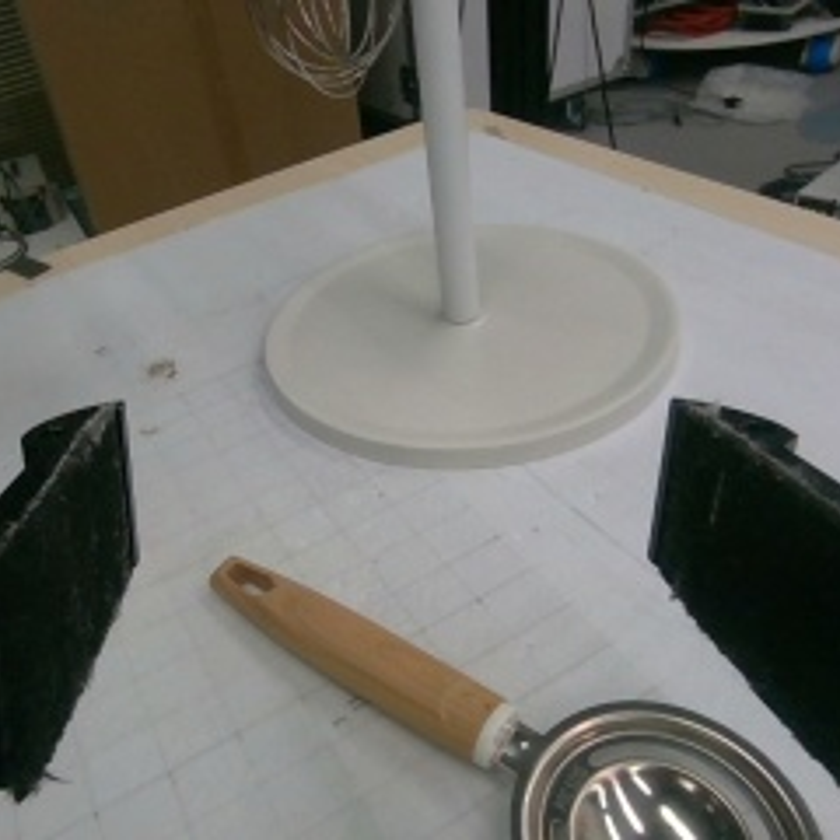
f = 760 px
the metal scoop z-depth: 20.2 cm
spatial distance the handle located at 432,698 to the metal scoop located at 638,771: 5.7 cm
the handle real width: 2.2 cm
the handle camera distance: 22.0 cm
